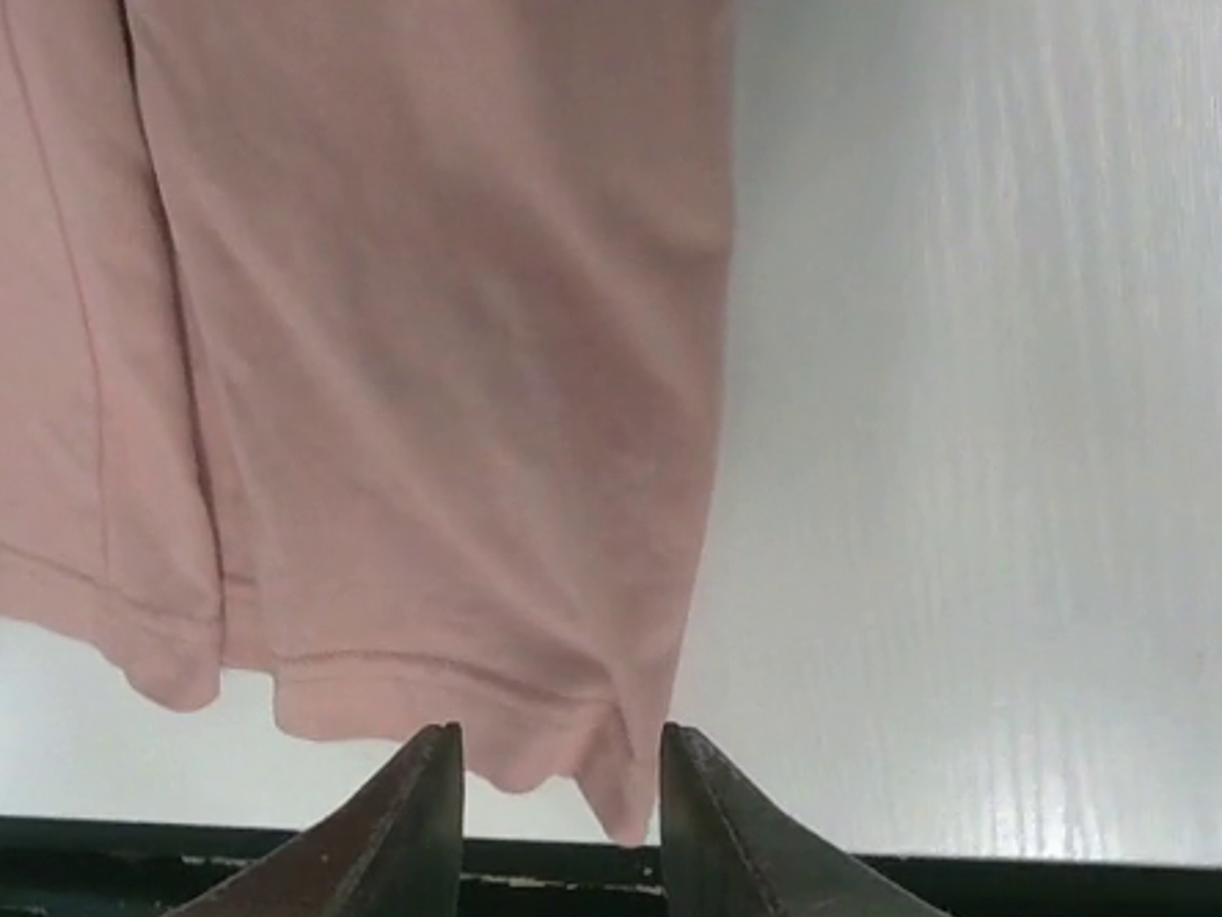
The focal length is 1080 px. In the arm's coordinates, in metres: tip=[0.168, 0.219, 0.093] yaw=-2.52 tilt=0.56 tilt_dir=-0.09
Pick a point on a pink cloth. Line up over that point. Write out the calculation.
Pink cloth: pixel (284, 348)
Spot straight below the gripper: (727, 511)
Error right in the picture ≈ -0.094 m
Error up in the picture ≈ 0.024 m
Picture right, in the arm's axes = (cos(yaw), sin(yaw)) = (cos(-2.52), sin(-2.52)) = (-0.813, -0.582)
Picture up, in the arm's axes = (-sin(yaw), cos(yaw)) = (0.582, -0.813)
Move = error right · picture right + error up · picture up = -0.094 · (-0.813, -0.582) + 0.024 · (0.582, -0.813) = (0.090, 0.035) m
Target = tip + move = (0.168, 0.219) + (0.090, 0.035) = (0.258, 0.254) m
Distance to move = √(0.090² + 0.035²) = 0.097 m
Lined up before the move (within 0.02 m)? 0.097 ≥ 0.02, so no
